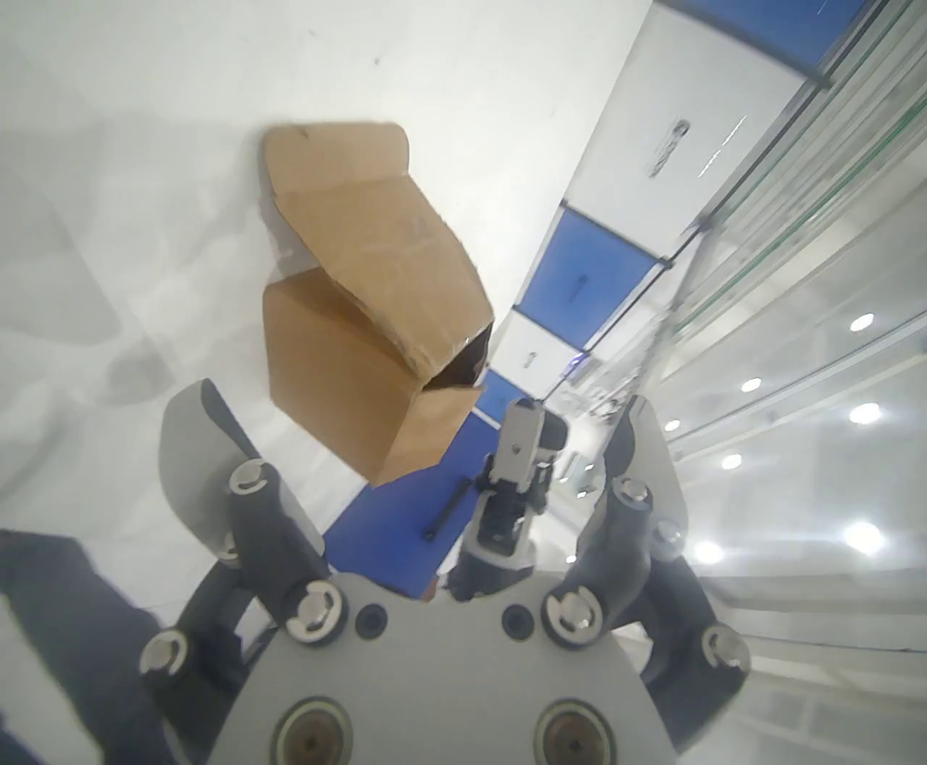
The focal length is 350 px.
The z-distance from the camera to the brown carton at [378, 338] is 14.2 cm.
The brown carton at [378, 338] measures 10.1 cm across.
